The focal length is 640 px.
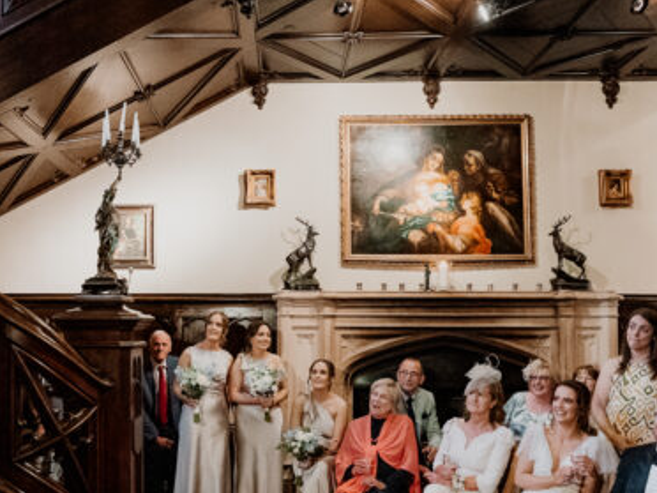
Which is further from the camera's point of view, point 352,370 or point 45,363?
point 352,370

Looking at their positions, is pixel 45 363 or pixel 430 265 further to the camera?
pixel 430 265

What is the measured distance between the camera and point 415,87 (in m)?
7.34

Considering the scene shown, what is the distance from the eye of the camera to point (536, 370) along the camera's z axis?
460 cm

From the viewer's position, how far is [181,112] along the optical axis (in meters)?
6.81

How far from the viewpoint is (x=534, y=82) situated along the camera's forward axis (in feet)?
24.4

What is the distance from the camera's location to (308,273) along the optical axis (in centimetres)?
658

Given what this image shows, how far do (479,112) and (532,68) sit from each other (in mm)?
640

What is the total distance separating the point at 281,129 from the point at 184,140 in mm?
1065

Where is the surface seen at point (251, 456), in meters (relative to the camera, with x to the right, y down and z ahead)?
(-0.60, 1.63, 4.78)

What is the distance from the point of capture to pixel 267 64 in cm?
677

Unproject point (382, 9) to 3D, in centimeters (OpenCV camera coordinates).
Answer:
(42, -200, 583)

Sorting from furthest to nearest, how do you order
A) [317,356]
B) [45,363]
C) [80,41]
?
1. [317,356]
2. [80,41]
3. [45,363]

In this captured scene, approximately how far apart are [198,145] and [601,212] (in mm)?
4338

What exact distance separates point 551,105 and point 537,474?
15.5 ft

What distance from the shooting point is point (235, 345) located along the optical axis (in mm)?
6597

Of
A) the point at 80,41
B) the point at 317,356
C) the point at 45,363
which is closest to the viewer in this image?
the point at 45,363

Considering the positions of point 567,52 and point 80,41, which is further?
point 567,52

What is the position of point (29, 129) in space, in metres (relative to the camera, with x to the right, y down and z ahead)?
(-2.54, -0.99, 5.21)

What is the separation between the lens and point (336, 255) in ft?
22.8

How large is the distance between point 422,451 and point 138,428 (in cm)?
246

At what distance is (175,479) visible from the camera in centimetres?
468

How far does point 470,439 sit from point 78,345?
100 inches
